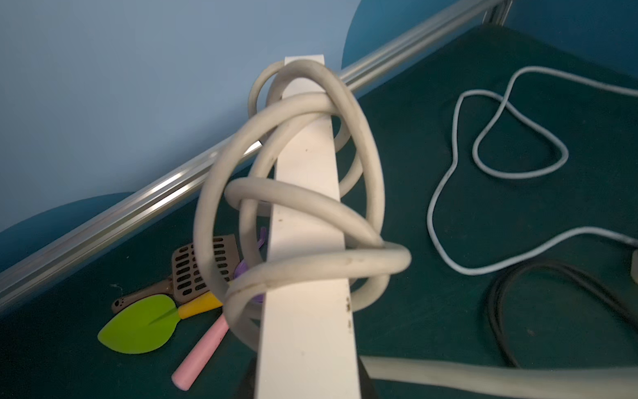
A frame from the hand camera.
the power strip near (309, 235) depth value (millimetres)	84
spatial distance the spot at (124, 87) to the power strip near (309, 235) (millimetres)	337
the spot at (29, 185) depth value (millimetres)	299
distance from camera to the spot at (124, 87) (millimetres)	303
